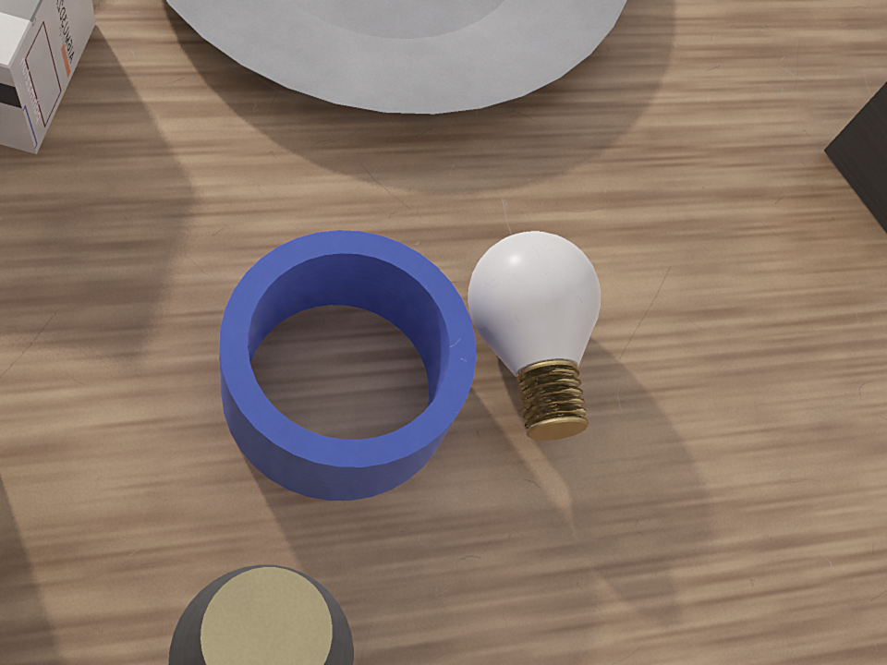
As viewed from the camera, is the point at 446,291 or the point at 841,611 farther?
the point at 841,611

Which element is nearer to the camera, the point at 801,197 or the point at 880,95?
the point at 880,95

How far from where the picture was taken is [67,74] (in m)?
0.47

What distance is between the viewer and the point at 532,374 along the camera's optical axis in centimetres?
41.4

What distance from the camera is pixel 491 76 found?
0.49 metres

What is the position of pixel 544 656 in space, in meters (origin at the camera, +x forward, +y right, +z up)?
(0.407, 0.039, -0.126)

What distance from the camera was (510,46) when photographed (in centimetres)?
50.9

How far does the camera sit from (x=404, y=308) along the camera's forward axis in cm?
43.4

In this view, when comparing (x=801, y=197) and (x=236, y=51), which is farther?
(x=801, y=197)

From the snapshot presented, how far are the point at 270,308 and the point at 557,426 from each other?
0.12 m

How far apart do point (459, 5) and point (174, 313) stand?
21.6cm

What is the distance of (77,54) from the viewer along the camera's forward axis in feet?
1.54

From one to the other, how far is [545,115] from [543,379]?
6.21 inches

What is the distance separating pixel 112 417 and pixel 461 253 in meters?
0.17

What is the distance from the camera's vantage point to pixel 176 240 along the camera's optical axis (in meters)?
0.45

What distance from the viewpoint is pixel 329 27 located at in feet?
1.65

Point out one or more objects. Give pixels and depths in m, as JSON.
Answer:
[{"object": "bulb", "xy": [539, 324], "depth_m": 0.411}]

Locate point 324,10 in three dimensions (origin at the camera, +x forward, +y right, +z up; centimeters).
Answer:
(50.7, -5.8, 15.6)
